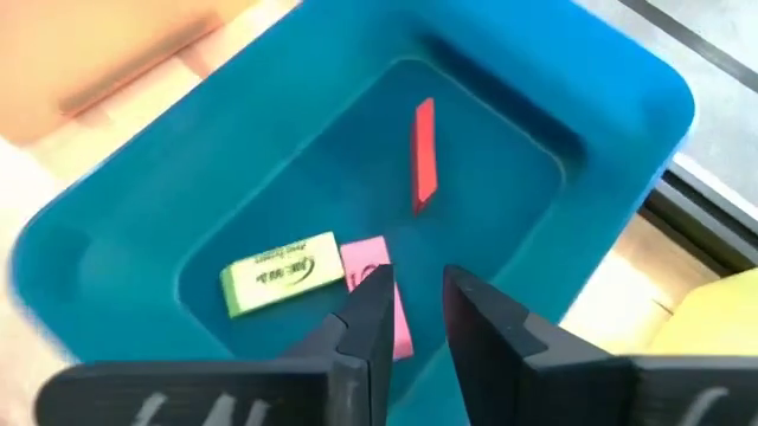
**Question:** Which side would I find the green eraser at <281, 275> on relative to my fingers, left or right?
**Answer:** left

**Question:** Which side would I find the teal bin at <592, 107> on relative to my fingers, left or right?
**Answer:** right

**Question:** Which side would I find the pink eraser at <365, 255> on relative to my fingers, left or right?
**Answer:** left

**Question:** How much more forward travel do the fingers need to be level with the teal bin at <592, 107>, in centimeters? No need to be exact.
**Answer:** 7 cm

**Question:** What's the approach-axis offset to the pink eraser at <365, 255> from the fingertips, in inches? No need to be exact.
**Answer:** 2 in

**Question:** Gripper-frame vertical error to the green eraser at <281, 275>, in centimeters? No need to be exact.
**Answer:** down by 2 cm

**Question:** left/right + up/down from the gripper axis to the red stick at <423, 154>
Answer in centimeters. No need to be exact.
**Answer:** right by 1 cm, up by 2 cm

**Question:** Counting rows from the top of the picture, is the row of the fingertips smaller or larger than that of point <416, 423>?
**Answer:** smaller

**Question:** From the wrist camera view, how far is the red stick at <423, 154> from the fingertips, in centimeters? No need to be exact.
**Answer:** 7 cm

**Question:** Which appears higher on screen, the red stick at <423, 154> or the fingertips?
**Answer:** the red stick at <423, 154>

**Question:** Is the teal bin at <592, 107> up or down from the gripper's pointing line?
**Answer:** up

